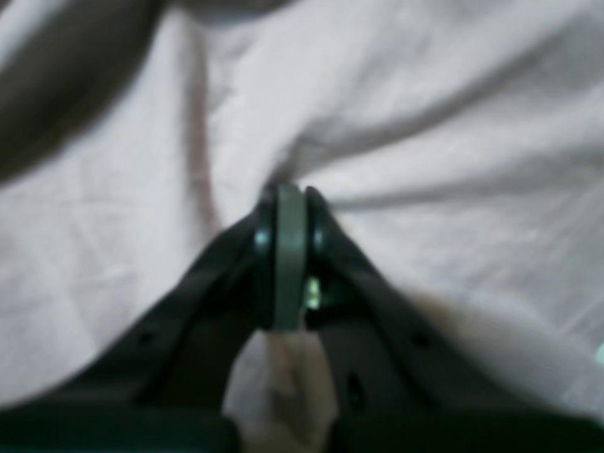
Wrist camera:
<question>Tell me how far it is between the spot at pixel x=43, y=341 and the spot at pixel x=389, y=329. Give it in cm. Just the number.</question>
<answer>13.2</answer>
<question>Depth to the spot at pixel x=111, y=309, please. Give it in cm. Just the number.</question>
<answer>12.7</answer>
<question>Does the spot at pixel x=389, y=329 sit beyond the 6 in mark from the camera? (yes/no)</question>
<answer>No.</answer>
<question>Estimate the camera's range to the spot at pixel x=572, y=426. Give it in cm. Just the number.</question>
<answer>4.2</answer>
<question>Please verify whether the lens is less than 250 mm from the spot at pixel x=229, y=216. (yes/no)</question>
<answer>Yes.</answer>
